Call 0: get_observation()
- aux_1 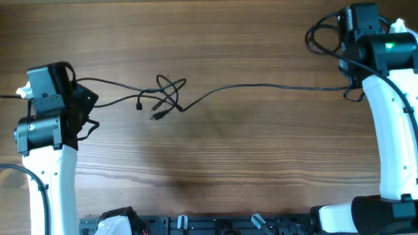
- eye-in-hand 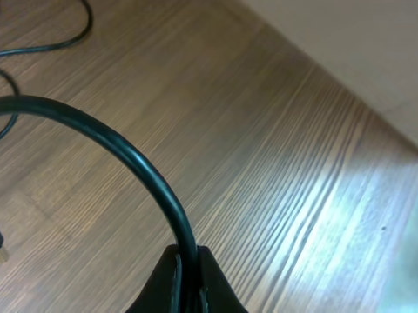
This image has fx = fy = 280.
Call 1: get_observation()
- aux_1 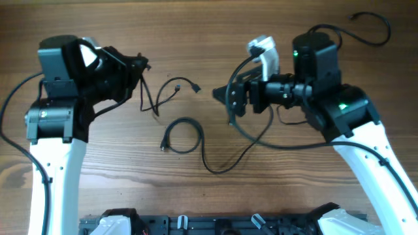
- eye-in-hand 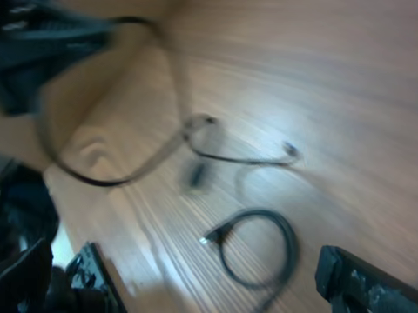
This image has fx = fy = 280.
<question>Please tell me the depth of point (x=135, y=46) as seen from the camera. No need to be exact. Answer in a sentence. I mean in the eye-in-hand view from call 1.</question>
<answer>The camera is 34 in from point (x=135, y=46).</answer>
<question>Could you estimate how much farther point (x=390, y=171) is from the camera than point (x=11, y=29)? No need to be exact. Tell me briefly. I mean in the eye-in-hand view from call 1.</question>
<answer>by 7 in</answer>
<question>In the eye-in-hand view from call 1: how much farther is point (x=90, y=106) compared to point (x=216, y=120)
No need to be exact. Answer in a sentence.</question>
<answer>My estimate is 12 in.</answer>
